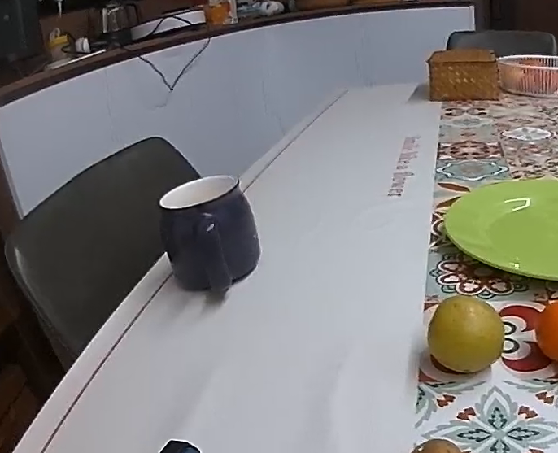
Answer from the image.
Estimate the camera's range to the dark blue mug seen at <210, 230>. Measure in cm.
42.2 cm.
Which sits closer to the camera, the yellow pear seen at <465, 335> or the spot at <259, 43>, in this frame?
The yellow pear seen at <465, 335>.
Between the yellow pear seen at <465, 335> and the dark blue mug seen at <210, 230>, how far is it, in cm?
23.1 cm.
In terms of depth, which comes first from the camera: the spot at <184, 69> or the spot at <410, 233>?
The spot at <410, 233>.
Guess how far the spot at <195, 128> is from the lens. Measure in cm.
157.1 cm.
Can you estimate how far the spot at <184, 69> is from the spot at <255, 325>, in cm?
127.7 cm.
